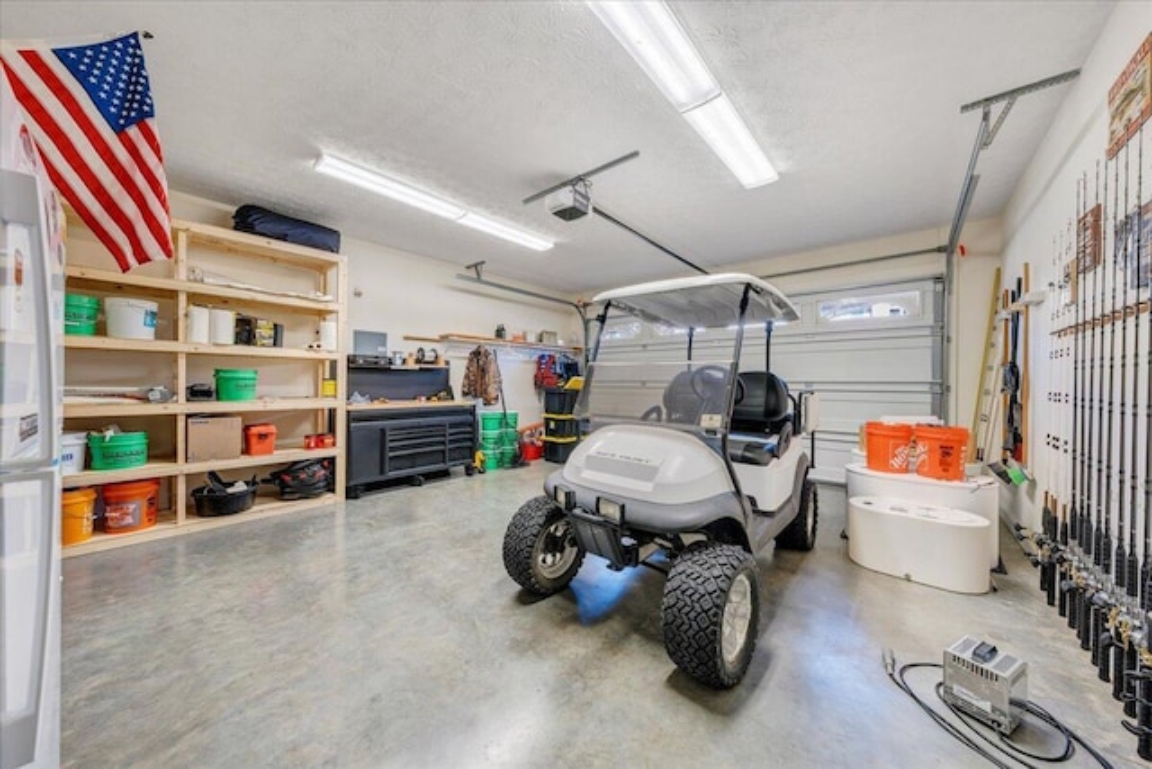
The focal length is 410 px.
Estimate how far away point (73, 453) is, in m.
3.404
